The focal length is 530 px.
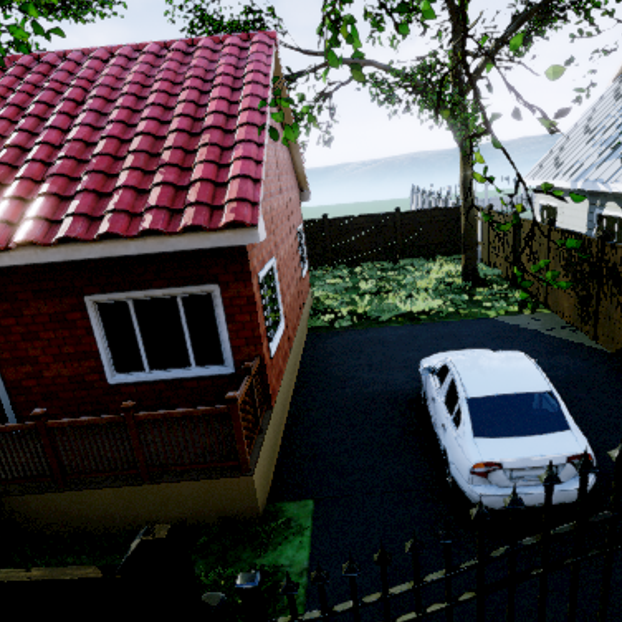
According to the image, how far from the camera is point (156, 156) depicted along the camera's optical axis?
8.84 metres

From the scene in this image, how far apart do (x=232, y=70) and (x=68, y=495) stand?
784 cm

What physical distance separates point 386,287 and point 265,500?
14052 mm

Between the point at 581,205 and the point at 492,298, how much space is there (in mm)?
4243

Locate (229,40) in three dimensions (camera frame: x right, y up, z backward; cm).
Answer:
(-155, 527, -1163)

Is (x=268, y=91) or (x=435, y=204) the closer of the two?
(x=268, y=91)

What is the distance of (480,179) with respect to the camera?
4479mm

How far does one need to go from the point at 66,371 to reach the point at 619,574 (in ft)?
26.8

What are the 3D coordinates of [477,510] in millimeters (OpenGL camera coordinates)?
(918, -1099, -2725)

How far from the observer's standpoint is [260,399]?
26.8 ft

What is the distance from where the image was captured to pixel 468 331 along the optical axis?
13857mm

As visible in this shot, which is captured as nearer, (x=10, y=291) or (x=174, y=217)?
(x=174, y=217)

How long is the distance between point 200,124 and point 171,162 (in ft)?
4.29

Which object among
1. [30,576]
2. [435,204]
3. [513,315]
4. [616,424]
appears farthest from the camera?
[435,204]

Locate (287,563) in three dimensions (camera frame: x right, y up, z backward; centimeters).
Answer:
(-29, -302, -601)

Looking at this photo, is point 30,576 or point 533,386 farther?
point 533,386

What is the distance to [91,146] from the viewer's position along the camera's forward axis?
9.27m

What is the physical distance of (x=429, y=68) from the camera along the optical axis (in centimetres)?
1528

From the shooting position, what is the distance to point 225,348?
8366mm

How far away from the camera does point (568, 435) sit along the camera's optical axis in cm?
609

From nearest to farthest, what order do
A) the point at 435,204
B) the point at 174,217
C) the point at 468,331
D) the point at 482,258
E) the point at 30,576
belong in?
the point at 30,576, the point at 174,217, the point at 468,331, the point at 482,258, the point at 435,204

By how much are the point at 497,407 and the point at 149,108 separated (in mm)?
7573

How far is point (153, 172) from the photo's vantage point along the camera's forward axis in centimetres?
850
